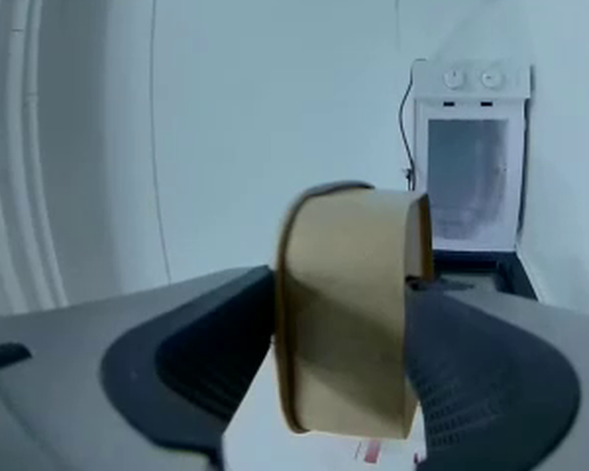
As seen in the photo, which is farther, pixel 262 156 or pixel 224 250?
pixel 224 250

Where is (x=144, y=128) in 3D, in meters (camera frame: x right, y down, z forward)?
(-0.810, -0.512, 1.438)

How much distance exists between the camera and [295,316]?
0.115 m

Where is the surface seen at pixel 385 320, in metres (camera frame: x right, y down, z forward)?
(0.031, 0.031, 0.105)

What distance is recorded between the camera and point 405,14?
0.731 meters

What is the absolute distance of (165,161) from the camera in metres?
1.437

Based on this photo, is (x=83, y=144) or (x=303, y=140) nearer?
(x=303, y=140)

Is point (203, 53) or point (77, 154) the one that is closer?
point (203, 53)

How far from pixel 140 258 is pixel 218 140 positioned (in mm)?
1029

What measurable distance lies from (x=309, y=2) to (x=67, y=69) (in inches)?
74.58

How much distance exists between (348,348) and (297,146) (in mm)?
1049

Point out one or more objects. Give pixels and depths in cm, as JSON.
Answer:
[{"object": "tan container", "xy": [344, 305], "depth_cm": 10.9}]

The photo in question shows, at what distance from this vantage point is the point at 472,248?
2.172 ft

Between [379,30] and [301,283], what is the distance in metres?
1.001

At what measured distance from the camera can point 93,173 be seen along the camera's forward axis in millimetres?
1821

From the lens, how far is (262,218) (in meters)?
1.295

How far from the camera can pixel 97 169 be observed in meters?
1.785

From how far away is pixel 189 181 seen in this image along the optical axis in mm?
1407
